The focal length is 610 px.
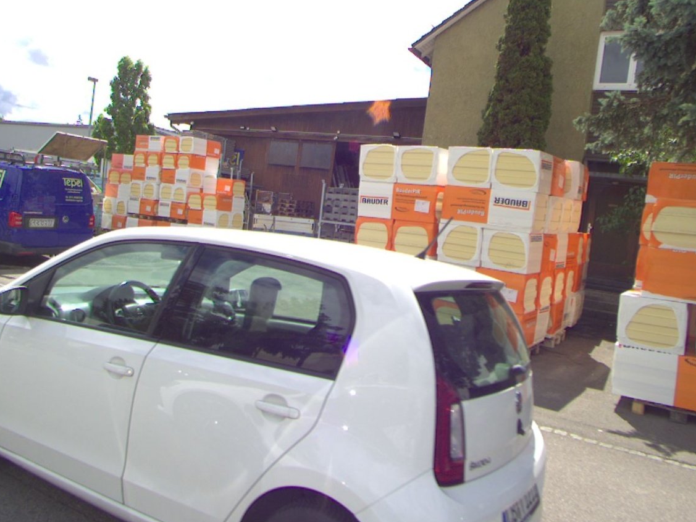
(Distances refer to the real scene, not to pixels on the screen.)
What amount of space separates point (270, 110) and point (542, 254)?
18594 millimetres

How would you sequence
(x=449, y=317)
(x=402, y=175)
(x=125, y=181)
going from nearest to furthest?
(x=449, y=317)
(x=402, y=175)
(x=125, y=181)

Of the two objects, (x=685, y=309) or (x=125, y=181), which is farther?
(x=125, y=181)

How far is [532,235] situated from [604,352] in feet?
8.33

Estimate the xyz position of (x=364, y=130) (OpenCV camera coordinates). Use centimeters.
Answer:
(58, -471, 2264)

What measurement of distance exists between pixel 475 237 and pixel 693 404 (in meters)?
2.99

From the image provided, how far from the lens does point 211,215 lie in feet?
58.7

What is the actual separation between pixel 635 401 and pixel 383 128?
17.0m

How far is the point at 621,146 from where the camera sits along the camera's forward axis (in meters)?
7.82

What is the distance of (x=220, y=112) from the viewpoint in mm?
25790

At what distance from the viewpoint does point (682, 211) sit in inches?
237

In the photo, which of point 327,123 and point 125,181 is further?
point 327,123

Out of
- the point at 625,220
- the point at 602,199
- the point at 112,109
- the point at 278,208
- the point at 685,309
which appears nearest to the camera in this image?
the point at 685,309

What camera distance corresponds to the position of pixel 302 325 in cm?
391

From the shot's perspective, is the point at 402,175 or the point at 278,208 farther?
the point at 278,208

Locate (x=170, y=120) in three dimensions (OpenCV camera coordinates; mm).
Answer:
(-8025, -6102, 27251)

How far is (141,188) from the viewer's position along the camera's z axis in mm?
19258

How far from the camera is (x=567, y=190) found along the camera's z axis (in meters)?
8.35

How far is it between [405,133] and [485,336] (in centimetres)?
1927

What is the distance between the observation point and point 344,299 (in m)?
2.39

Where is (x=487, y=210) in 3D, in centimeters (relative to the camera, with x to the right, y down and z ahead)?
(175, -62, 767)

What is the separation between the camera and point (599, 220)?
1163 cm

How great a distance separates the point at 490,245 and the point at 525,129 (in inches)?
234
